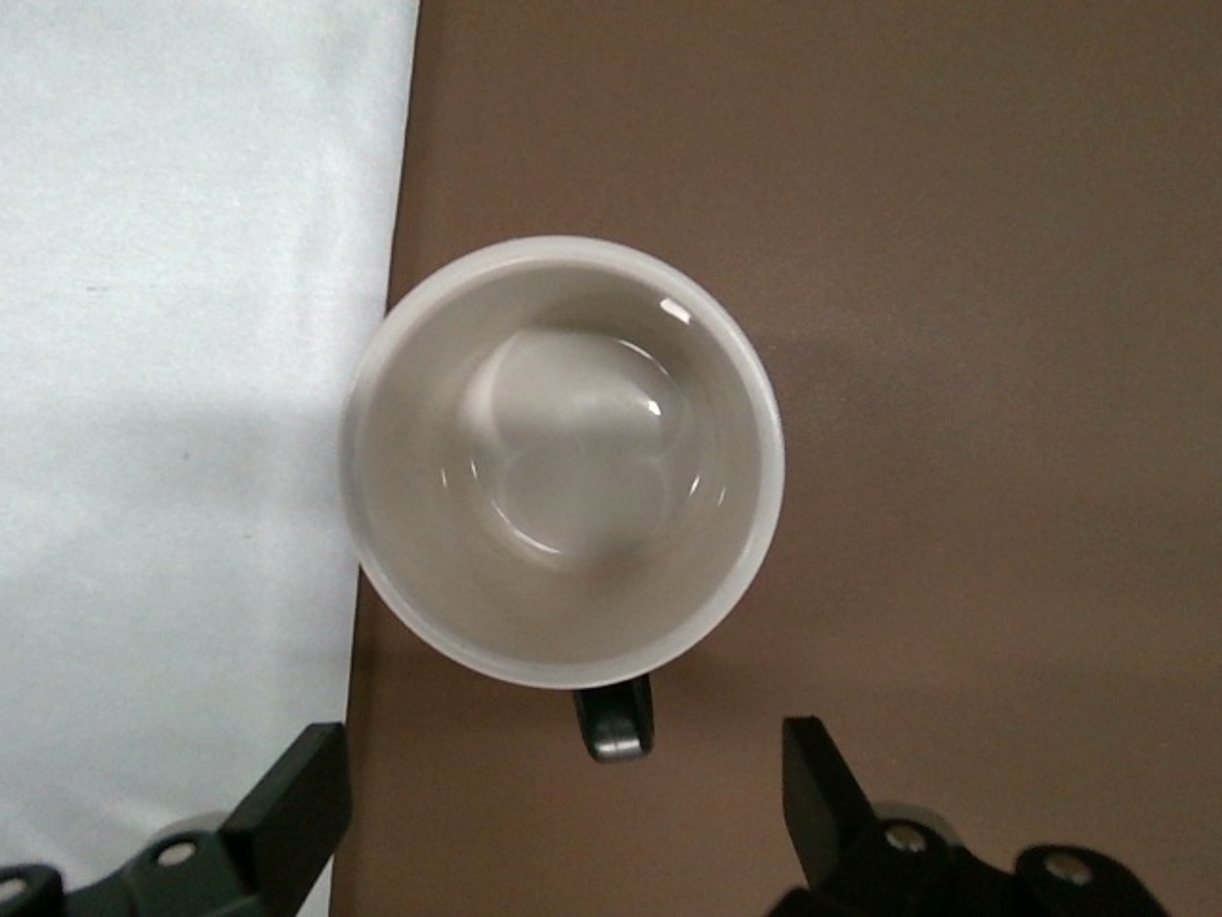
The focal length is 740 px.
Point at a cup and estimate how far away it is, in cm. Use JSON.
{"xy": [562, 457], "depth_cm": 23.9}
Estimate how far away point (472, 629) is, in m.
0.17
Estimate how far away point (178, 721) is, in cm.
25.1
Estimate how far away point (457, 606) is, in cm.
18.2
